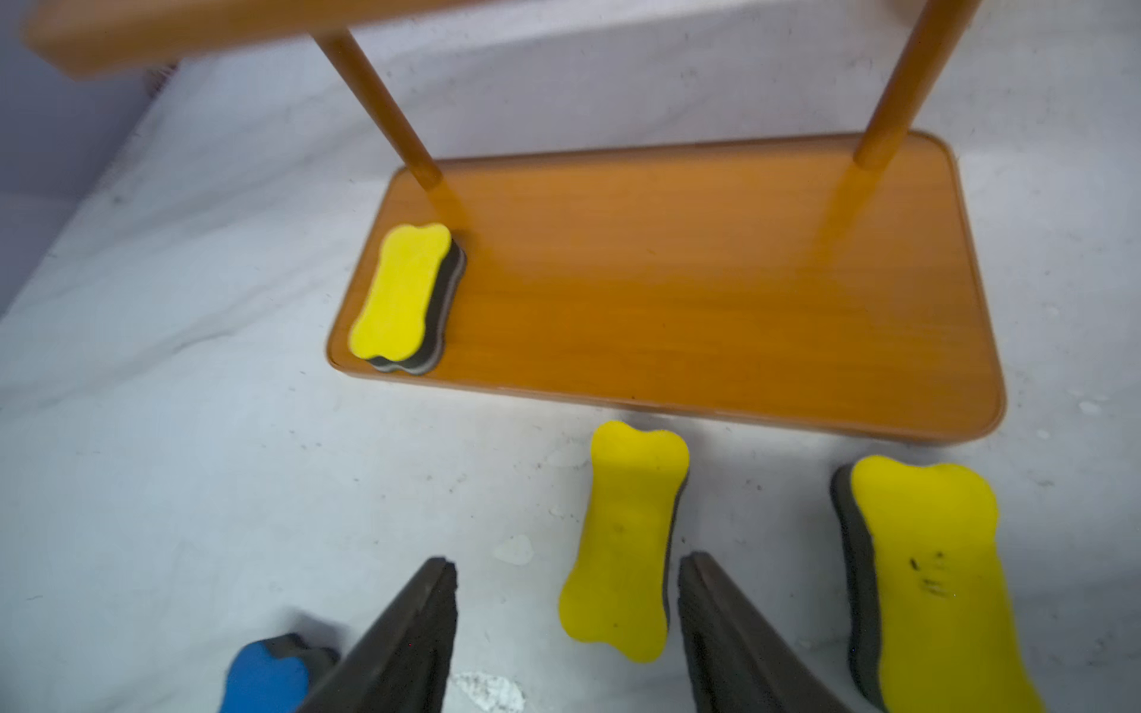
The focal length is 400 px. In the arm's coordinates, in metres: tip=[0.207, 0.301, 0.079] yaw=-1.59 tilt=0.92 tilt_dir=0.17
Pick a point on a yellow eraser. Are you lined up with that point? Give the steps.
Yellow eraser: at (612, 602)
Going straight down, the gripper lands at: (601, 568)
Offset right in the picture ≈ 0.003 m
Offset up in the picture ≈ -0.010 m
Picture right, in the arm's axes = (cos(yaw), sin(yaw)) = (cos(-1.59), sin(-1.59)) = (-0.019, -1.000)
Picture up, in the arm's axes = (-sin(yaw), cos(yaw)) = (1.000, -0.019)
Move = offset right × picture right + offset up × picture up = 0.003 × (-0.019, -1.000) + (-0.010) × (1.000, -0.019) = (-0.010, -0.003) m
Goal = tip + move = (0.207, 0.301) + (-0.010, -0.003) = (0.197, 0.298) m
Length of the move = √((-0.010)² + (-0.003)²) = 0.010 m
Lined up (within 0.02 m)? 0.010 < 0.02, so yes
